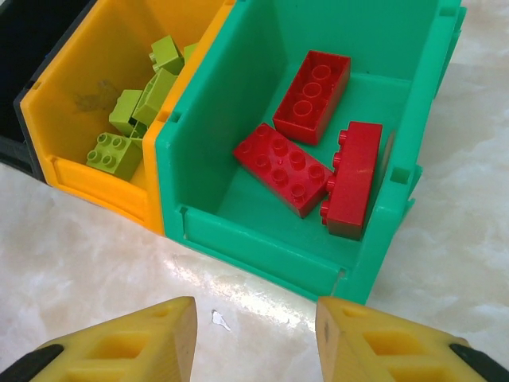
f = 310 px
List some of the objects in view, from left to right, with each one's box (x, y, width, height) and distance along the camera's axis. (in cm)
1. black plastic bin: [0, 0, 95, 181]; 29.9 cm
2. orange plastic bin: [21, 0, 214, 234]; 22.7 cm
3. lime green toy brick: [87, 133, 55, 48]; 24.4 cm
4. lime green toy brick: [109, 90, 33, 46]; 24.3 cm
5. lime green toy brick: [130, 122, 18, 27]; 24.6 cm
6. lime green toy brick: [132, 68, 45, 58]; 21.2 cm
7. lime green toy brick: [150, 36, 34, 40]; 25.9 cm
8. green plastic bin: [156, 0, 310, 303]; 20.5 cm
9. lime green toy brick: [184, 43, 14, 20]; 25.1 cm
10. red toy brick: [234, 123, 98, 94]; 20.1 cm
11. red toy brick: [273, 51, 78, 94]; 21.3 cm
12. red toy brick: [320, 122, 63, 118]; 16.8 cm

